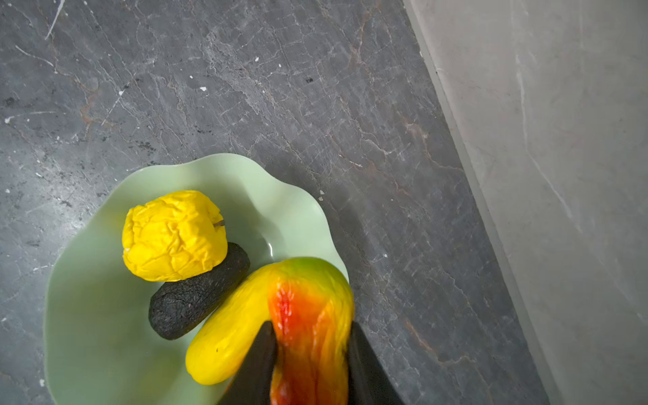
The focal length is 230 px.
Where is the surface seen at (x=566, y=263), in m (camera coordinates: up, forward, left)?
(-0.066, 0.259, -0.289)

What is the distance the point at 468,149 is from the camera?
1.029ft

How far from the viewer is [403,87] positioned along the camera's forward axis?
308 millimetres

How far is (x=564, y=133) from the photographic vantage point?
22.5 cm

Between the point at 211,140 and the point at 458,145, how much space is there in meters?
0.325

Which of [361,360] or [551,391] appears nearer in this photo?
[361,360]

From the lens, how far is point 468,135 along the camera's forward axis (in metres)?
0.307

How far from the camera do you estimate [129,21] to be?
23.4cm

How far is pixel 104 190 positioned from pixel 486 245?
468mm

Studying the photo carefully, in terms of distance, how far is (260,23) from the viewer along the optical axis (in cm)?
26.6

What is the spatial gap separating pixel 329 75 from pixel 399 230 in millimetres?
205

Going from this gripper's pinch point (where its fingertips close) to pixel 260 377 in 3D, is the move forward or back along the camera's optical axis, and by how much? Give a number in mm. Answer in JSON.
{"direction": "back", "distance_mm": 29}

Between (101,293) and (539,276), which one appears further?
(539,276)

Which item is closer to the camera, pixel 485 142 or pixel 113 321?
pixel 113 321

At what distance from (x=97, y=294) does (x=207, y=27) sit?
266 mm

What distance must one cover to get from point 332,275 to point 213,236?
118mm

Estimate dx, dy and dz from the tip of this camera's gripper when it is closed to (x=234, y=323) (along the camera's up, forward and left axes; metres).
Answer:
(-0.045, 0.096, 0.065)

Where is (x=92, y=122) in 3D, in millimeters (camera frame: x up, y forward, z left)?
(72, 220, 214)

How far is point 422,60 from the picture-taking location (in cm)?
31.9

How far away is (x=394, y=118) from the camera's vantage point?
0.991ft

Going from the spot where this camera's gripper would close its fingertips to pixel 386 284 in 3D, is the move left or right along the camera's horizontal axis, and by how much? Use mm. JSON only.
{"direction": "right", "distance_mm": 93}

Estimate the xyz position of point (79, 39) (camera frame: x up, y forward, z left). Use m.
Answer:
(0.149, 0.222, 0.229)

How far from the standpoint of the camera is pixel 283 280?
8.8cm

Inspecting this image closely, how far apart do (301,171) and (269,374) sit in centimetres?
21.1

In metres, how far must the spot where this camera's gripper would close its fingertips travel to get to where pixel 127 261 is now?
0.139

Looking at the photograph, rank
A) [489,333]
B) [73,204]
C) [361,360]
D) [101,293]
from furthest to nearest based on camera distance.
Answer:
[489,333], [73,204], [101,293], [361,360]

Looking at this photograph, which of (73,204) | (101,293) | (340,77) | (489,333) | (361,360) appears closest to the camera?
(361,360)
